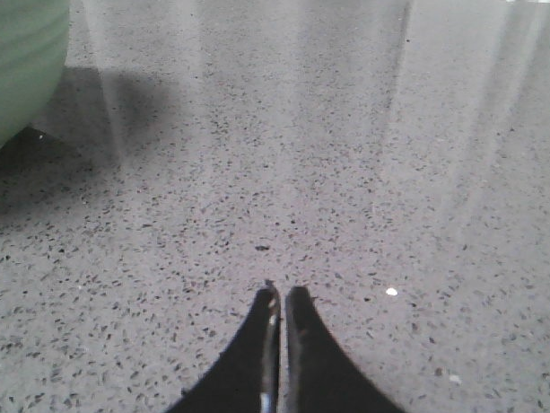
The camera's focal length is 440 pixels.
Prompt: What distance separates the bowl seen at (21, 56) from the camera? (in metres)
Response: I'd estimate 0.189 m.

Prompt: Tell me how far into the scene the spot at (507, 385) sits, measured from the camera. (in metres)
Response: It's 0.143 m away.

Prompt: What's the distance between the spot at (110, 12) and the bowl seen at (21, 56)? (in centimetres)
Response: I get 33.0 cm.

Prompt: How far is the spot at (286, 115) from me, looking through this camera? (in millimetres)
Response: 292 mm, roughly.

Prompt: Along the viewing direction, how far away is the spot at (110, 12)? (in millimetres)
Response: Depth: 477 mm.

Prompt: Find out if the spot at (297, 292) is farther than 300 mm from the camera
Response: No.

